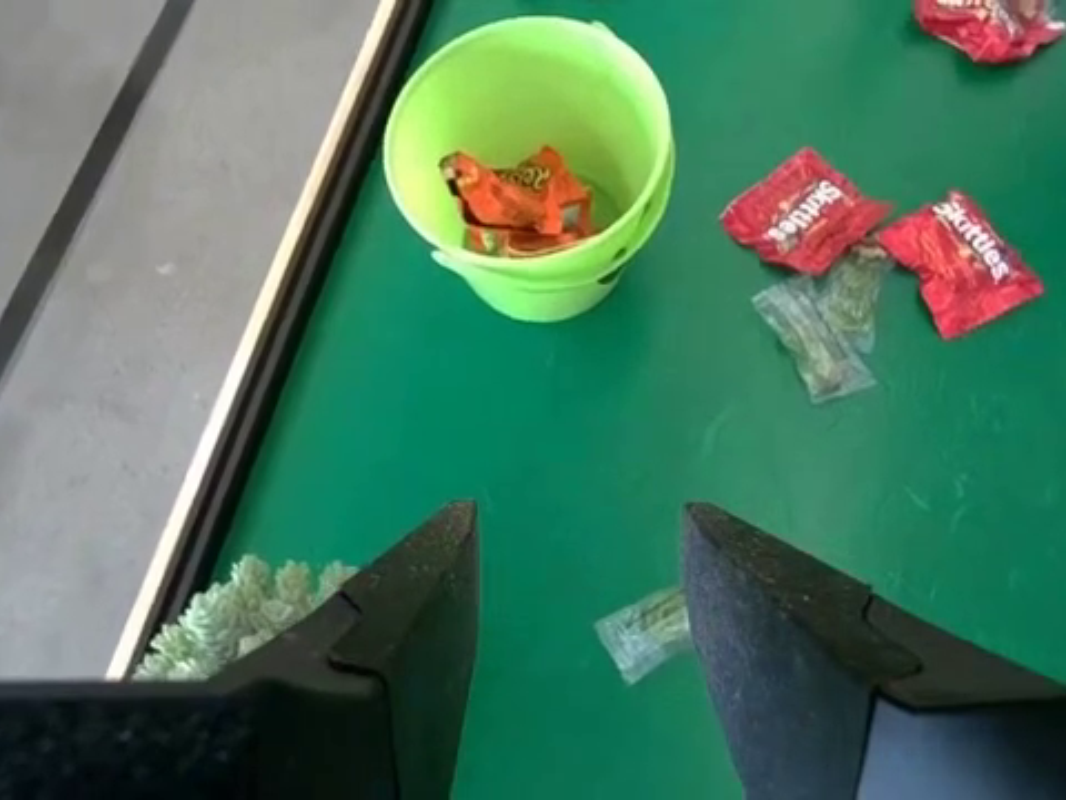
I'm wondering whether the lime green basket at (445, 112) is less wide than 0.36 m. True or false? True
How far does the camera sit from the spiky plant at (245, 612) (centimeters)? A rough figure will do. 32 cm
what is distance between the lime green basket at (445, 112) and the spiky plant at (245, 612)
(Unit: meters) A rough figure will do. 0.29 m
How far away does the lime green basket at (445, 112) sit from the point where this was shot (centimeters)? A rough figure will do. 41 cm
